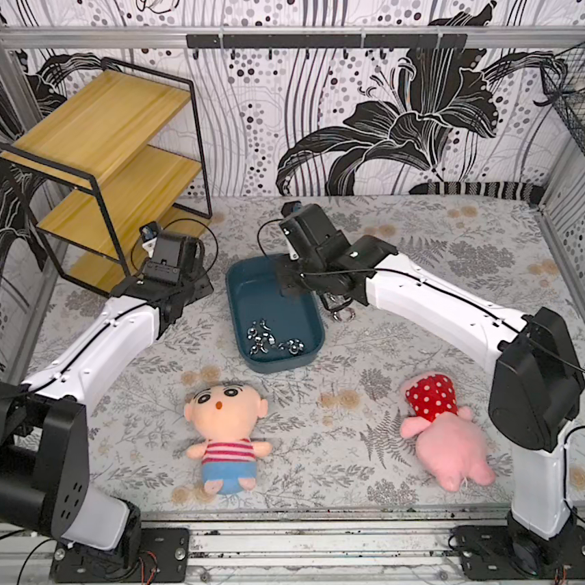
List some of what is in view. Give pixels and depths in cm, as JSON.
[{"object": "pile of silver wing nuts", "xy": [261, 340], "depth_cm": 97.9}]
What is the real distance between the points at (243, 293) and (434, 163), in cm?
55.7
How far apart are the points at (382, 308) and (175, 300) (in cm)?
26.4
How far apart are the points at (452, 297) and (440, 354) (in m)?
0.46
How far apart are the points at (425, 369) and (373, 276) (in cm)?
43.1
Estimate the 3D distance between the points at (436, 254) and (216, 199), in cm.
54.8
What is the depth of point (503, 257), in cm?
112.3
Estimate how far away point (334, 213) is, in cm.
120.7
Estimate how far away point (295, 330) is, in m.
0.99
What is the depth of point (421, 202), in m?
1.24
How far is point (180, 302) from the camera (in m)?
0.66
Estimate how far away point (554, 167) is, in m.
1.20
